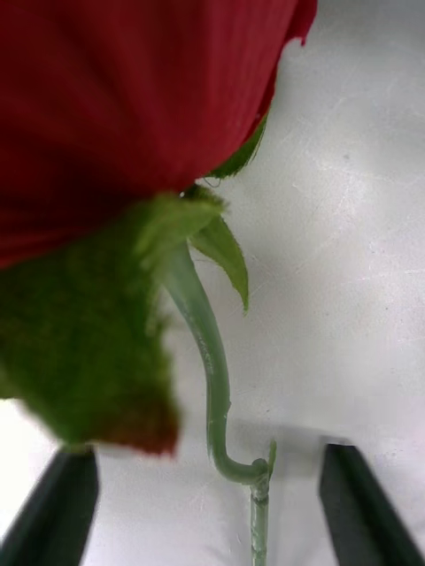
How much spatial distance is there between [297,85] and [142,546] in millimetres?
159

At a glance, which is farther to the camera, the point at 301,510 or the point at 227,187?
the point at 301,510

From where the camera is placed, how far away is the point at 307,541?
4.88 inches

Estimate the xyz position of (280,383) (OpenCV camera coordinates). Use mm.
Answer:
(20, 28, 98)

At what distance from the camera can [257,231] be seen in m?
0.082

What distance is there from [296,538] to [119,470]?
0.223 feet

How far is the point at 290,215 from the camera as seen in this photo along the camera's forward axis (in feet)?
0.264

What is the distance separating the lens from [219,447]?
0.109 m

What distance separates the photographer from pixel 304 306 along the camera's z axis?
0.089 metres

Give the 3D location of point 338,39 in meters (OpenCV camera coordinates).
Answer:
(0.025, -0.048, 0.067)

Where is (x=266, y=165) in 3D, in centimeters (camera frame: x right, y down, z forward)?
(1.2, -2.6, 7.7)

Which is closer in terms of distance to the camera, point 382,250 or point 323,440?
point 382,250

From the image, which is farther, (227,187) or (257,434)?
(257,434)

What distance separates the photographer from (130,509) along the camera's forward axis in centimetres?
12.3

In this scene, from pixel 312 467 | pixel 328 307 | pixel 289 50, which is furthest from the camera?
pixel 312 467

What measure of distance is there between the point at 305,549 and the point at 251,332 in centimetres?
9.4

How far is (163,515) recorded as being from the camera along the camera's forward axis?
0.403ft

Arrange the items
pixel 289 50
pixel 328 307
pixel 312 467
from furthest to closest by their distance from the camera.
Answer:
pixel 312 467 > pixel 328 307 > pixel 289 50

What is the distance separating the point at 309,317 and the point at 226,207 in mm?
36

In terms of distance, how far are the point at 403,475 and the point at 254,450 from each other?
0.158 ft

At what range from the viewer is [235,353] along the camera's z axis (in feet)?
0.313

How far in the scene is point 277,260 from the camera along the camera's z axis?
8.5cm
